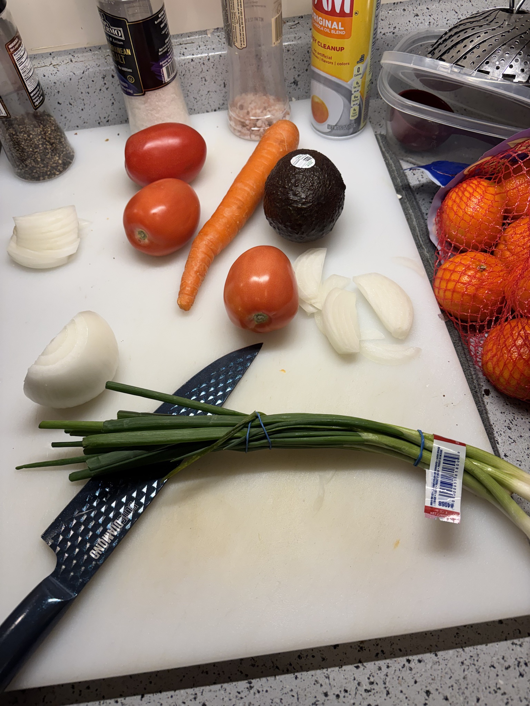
The straight-line distance between the mandarin orange at [470, 286] and the orange carrot at [236, 208] is 8.5 inches.
Relative to the camera, the orange carrot sits at a depth of 23.0 inches.
The distance from the camera to the whole avocado is 20.6 inches.
The mandarin orange at [470, 286] is at a depth of 20.0 inches.
Judging by eye, pixel [163, 439] is 17.6 inches from the camera.
The z-distance from the camera to the roma tomato at [261, 290] is 19.3 inches.
Looking through the camera, pixel [410, 193] is about 24.4 inches away.
Measured from the camera, pixel [391, 6] is 24.5 inches away.
